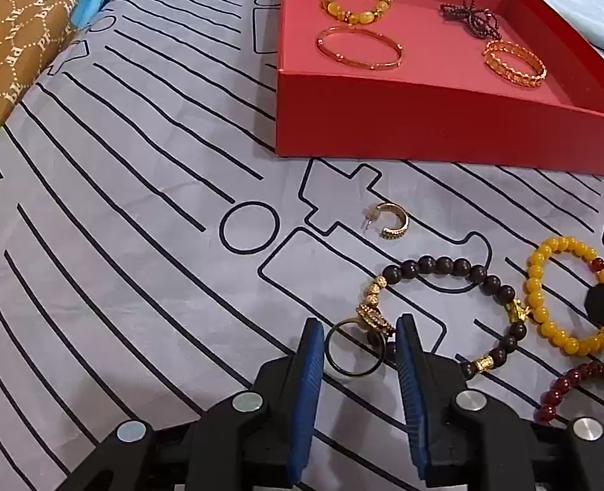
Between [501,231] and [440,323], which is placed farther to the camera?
[501,231]

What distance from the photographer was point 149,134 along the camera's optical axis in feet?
0.616

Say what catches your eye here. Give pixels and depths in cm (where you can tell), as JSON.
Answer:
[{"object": "red tray", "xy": [453, 132], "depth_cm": 17.0}, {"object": "thin dark ring", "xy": [354, 354]}, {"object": "striped bedspread", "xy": [104, 259], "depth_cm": 15.0}, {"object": "dark bead bracelet", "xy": [446, 316]}]

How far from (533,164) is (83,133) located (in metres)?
0.254

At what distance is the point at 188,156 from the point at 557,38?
1.021 feet

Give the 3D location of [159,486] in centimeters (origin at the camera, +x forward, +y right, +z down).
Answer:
(6.4, -3.0, 4.8)

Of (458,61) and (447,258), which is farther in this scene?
(458,61)

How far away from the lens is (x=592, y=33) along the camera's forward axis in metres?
0.317

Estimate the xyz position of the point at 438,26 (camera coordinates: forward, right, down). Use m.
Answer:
(0.282, 0.112, -0.189)

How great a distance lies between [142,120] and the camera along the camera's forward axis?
0.631 ft

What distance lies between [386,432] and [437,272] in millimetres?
71

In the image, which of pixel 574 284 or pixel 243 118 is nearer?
pixel 574 284

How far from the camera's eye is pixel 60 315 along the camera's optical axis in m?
0.135

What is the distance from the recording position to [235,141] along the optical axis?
0.622 ft

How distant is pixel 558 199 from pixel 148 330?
0.710 ft

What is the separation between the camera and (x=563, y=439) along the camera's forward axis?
0.058 meters

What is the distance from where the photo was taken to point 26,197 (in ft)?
0.528

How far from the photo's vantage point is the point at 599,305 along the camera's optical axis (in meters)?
0.132
